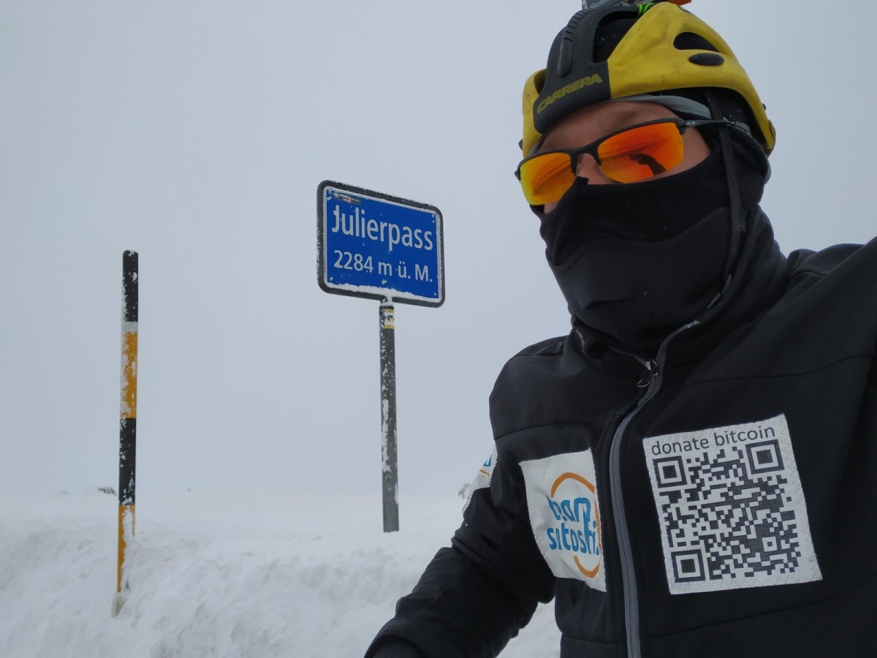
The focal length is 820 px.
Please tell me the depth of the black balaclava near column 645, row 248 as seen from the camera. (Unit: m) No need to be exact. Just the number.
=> 0.59
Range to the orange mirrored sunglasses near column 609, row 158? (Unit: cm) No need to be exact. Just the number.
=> 61
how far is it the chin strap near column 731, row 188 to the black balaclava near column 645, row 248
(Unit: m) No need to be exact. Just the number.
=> 0.08
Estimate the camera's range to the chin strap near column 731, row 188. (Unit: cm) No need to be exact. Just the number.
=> 60
